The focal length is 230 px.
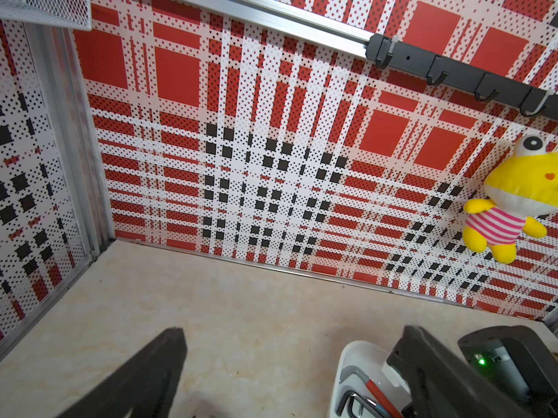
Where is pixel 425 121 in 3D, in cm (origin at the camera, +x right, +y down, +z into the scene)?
(26.3, -14.7, 40.5)

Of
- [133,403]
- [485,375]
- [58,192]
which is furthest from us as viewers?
[58,192]

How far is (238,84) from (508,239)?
21.74 inches

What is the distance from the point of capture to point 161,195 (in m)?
0.52

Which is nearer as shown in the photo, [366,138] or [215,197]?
[366,138]

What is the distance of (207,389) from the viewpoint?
1.146ft

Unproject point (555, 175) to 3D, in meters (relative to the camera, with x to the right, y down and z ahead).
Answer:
(0.430, -0.050, 0.340)

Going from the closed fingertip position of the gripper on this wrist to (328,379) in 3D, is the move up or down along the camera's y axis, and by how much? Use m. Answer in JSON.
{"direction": "down", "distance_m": 0.219}

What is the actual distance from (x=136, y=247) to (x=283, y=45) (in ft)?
1.57

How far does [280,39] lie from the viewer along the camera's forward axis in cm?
35.1

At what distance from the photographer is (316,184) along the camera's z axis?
1.601 feet

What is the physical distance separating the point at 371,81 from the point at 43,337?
623 millimetres

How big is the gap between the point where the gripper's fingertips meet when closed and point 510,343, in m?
0.25

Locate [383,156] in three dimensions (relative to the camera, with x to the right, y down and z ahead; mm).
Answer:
(204, -96, 444)

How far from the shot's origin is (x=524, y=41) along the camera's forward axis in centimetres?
32.9

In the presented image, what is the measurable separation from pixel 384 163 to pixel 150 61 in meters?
0.44

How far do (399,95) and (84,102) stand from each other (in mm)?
532

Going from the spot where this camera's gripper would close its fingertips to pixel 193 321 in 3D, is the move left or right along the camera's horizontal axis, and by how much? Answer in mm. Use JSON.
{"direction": "left", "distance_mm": 155}

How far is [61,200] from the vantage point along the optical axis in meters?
0.44

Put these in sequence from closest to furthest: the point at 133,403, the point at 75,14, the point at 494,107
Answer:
the point at 133,403
the point at 75,14
the point at 494,107

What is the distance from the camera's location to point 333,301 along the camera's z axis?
52.6 centimetres

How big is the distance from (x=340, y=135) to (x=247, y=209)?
246 mm

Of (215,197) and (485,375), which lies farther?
(215,197)

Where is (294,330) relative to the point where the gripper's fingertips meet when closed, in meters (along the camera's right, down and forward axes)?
(0.026, 0.169, 0.356)

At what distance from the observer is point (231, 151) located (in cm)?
45.3

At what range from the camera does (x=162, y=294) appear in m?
0.46

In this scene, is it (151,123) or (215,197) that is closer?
(151,123)
